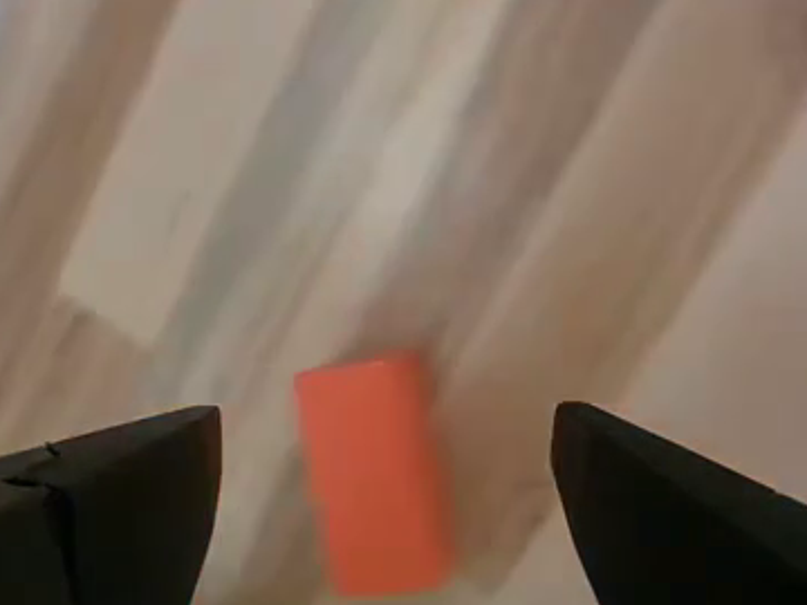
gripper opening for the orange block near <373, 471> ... 0.038 m
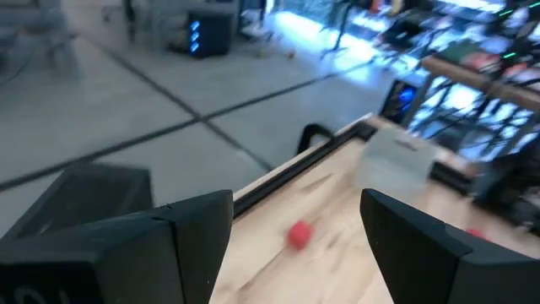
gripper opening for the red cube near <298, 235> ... 0.035 m
